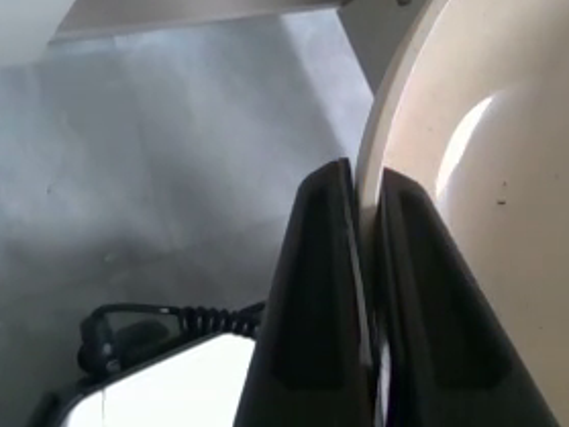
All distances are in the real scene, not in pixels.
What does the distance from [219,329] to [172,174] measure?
0.282 metres

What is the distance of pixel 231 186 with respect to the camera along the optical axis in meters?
0.815

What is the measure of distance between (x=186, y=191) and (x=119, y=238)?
9.7cm

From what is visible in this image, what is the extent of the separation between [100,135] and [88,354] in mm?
286

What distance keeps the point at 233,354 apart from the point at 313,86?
0.452 metres

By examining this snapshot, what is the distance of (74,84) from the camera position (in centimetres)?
72.6

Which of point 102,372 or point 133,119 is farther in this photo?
point 133,119

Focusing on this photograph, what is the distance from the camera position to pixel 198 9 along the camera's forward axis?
67.4 cm

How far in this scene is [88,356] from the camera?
1.766ft

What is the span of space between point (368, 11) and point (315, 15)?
0.158 metres

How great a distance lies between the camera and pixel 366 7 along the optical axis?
0.753 m

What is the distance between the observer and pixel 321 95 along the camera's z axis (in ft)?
2.940

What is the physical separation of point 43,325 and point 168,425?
242 mm

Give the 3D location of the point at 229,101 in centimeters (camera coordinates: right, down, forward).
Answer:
(-6.7, -13.8, 82.5)

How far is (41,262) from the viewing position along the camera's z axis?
27.39 inches

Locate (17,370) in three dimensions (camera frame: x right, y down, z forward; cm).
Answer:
(-26.9, 15.9, 67.8)

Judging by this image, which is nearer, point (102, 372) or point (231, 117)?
point (102, 372)

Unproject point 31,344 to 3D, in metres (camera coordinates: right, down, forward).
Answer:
(-0.258, 0.134, 0.686)

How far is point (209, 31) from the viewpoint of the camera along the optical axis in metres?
0.819

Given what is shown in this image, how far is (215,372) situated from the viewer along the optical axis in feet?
1.765
